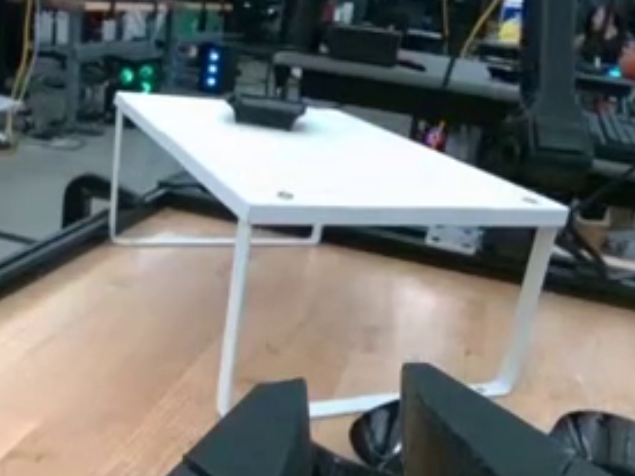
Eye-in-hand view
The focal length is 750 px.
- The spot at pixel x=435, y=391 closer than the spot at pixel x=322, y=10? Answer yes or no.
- yes
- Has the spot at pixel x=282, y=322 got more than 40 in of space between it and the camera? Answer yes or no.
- no
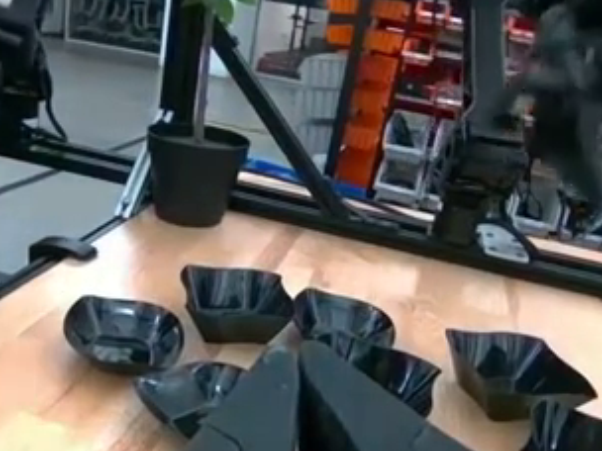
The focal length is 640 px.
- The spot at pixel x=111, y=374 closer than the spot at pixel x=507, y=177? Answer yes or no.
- yes
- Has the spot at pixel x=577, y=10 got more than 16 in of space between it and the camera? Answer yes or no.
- yes
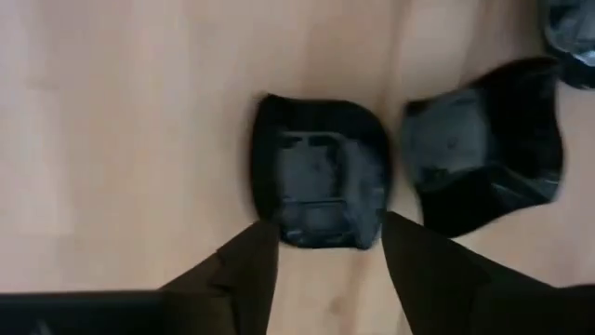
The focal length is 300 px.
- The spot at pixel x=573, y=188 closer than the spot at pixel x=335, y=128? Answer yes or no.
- no
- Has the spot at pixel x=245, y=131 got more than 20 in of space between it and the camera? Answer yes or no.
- no
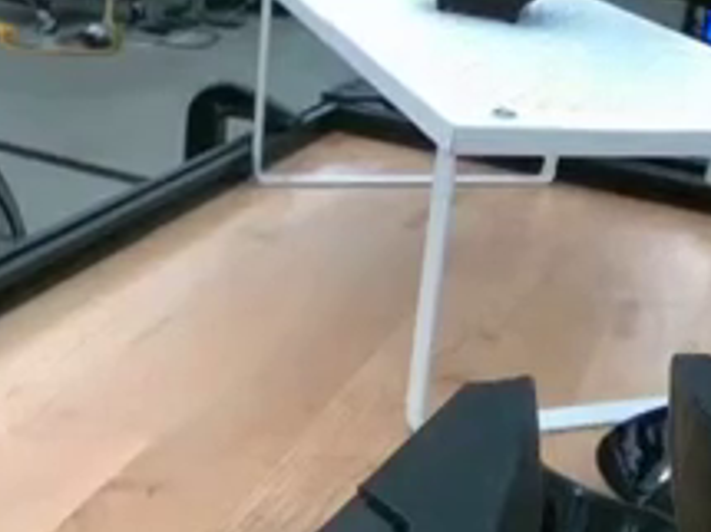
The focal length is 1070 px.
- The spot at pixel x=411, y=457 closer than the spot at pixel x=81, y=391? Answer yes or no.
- yes
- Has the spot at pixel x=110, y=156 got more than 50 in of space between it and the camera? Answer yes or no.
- yes
